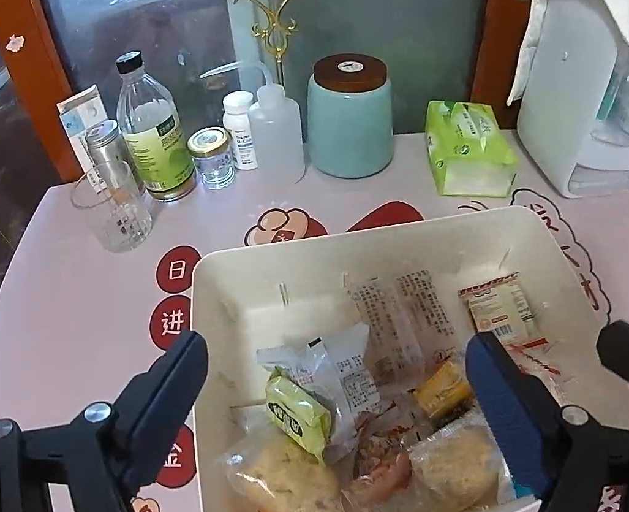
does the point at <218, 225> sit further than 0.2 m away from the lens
Yes
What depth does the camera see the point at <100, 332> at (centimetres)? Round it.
36 cm
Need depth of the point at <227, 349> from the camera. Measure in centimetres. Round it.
33 cm
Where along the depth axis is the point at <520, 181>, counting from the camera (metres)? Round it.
0.46 m
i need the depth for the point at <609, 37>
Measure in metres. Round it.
0.25 m
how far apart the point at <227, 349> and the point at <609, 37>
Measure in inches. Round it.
20 in
